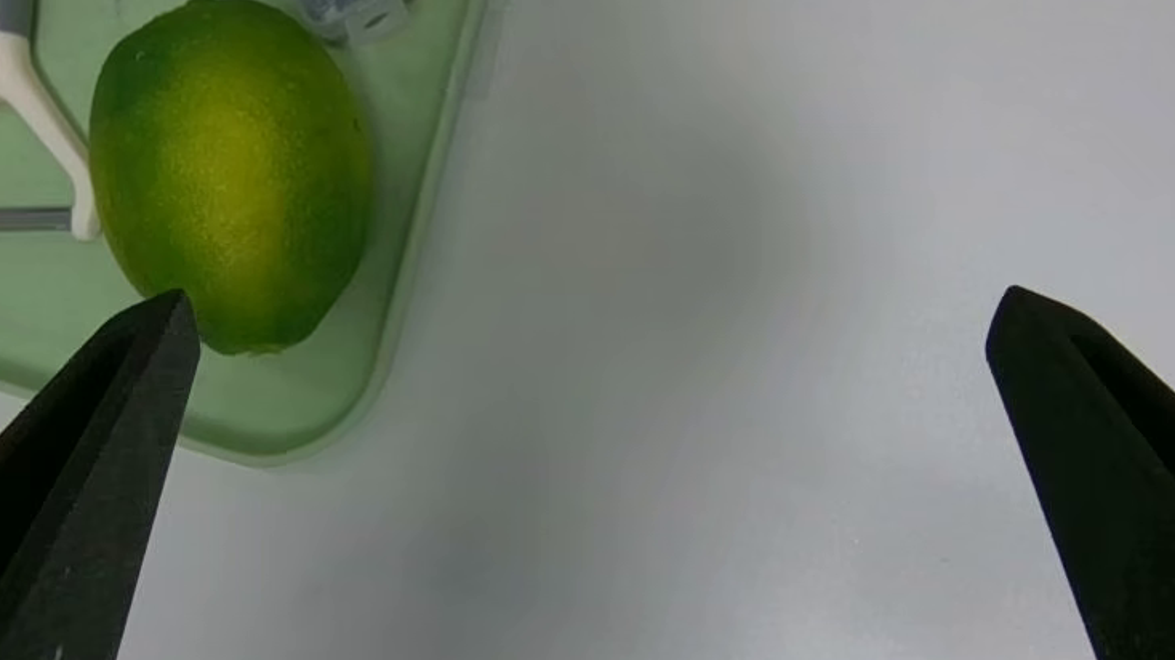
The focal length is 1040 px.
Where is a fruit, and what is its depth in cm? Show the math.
Pixel: (231, 146)
Edges: (92, 176), (372, 176)
Apparent span = 372 - 92 = 280 px
Real span ≈ 6.3 cm
Depth = focal length × real span / apparent span = 1040 × 6.3 / 280 = 23.4 cm
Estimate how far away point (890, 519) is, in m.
0.255
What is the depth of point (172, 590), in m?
0.291
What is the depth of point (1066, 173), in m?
0.251
